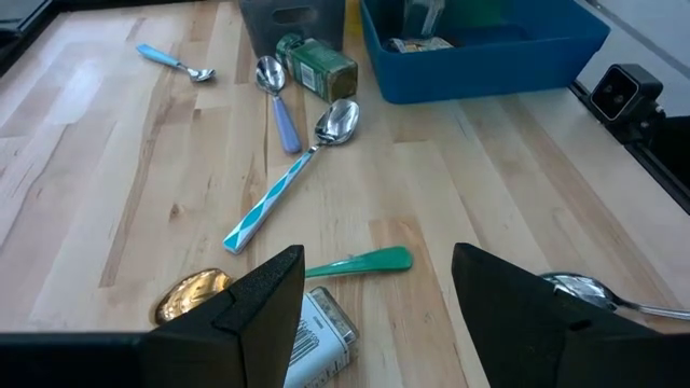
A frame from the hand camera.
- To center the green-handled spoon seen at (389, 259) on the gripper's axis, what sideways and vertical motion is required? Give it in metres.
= right by 0.022, down by 0.083
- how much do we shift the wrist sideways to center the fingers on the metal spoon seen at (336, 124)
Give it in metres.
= left by 0.023
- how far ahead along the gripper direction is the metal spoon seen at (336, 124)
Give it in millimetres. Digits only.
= 270
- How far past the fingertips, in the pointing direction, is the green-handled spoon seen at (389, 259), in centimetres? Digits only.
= 14.3
